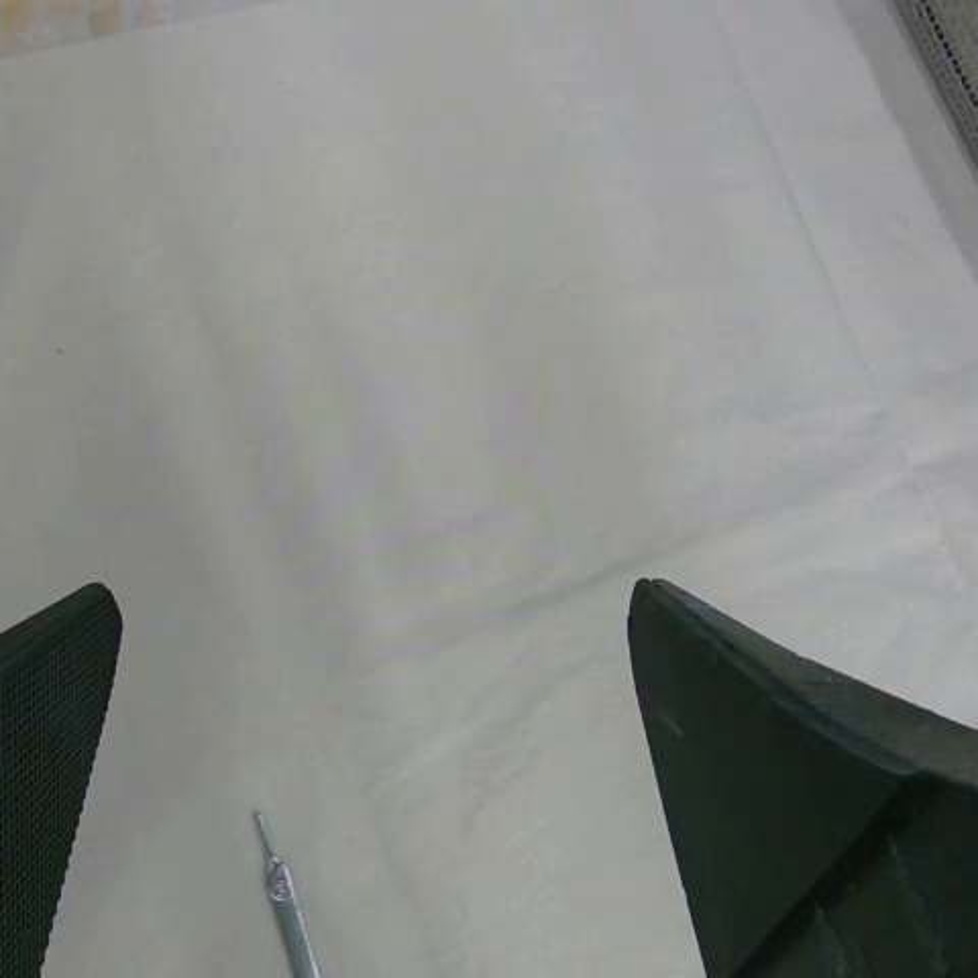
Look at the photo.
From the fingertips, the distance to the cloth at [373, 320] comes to 0.251 meters.
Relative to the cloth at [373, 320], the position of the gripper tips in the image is lower.
